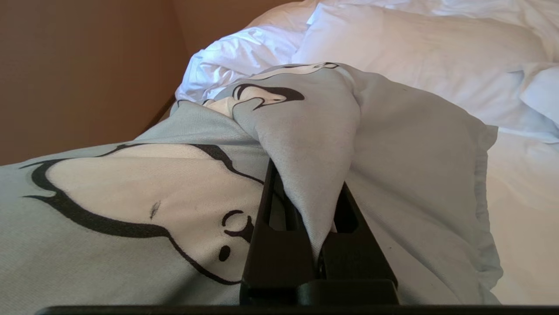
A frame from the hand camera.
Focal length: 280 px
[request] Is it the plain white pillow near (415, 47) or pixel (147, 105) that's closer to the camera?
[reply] the plain white pillow near (415, 47)
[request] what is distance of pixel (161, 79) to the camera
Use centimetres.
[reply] 200.4 cm
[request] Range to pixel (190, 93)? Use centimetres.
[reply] 110.3 cm
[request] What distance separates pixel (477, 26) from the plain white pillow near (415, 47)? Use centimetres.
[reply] 19.4 cm
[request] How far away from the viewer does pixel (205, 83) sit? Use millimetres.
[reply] 1042 mm
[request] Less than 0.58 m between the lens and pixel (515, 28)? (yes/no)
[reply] no
